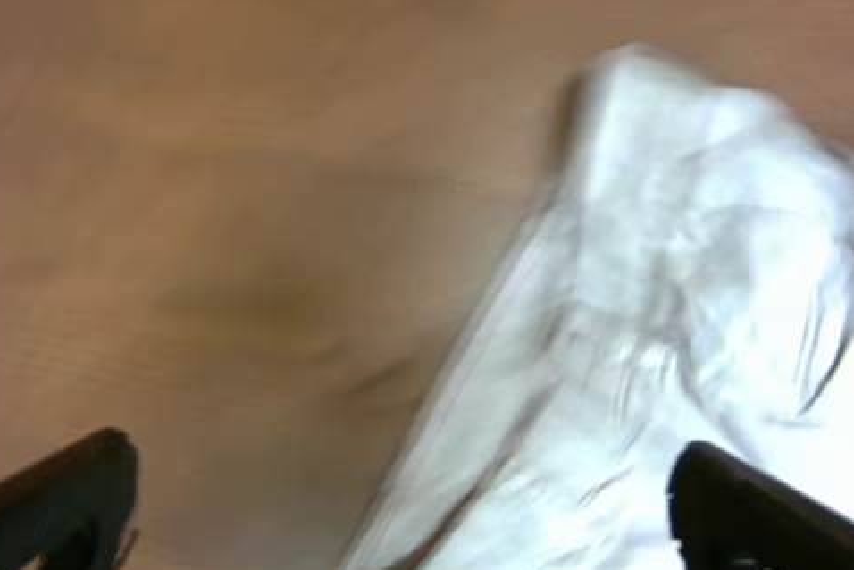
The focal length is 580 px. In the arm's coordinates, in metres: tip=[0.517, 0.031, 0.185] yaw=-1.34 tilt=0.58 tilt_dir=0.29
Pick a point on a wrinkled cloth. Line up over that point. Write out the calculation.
Wrinkled cloth: at (729, 302)
Spot straight below the gripper: (419, 373)
Error right in the picture ≈ 0.151 m
Error up in the picture ≈ 0.035 m
Picture right, in the arm's axes = (cos(yaw), sin(yaw)) = (cos(-1.34), sin(-1.34)) = (0.229, -0.973)
Picture up, in the arm's axes = (-sin(yaw), cos(yaw)) = (0.973, 0.229)
Move = error right · picture right + error up · picture up = 0.151 · (0.229, -0.973) + 0.035 · (0.973, 0.229) = (0.069, -0.139) m
New position = tip + move = (0.517, 0.031) + (0.069, -0.139) = (0.586, -0.108) m
Length of the move = √(0.069² + (-0.139)²) = 0.155 m
Lined up to begin with (within 0.02 m)? 0.155 ≥ 0.02, so no
